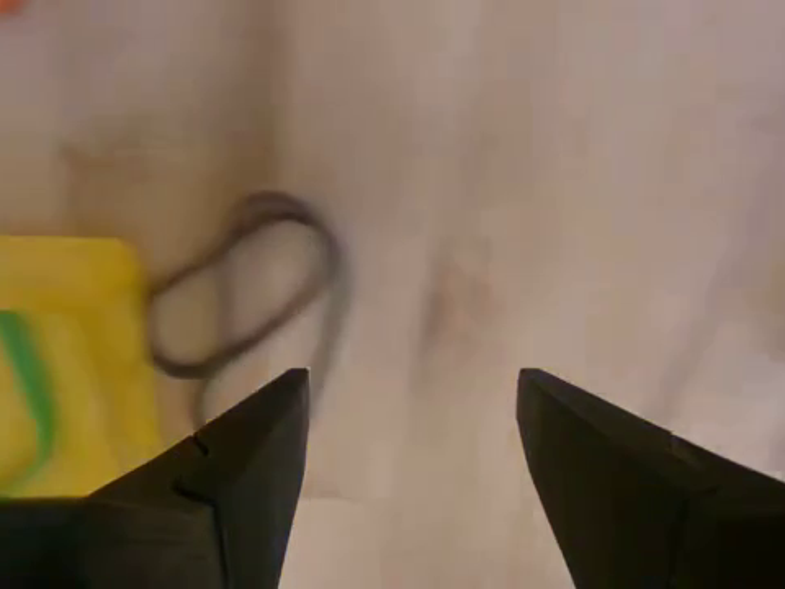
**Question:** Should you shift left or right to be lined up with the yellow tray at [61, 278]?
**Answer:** left

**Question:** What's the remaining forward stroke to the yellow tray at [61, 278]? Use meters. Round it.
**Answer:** 0.03 m

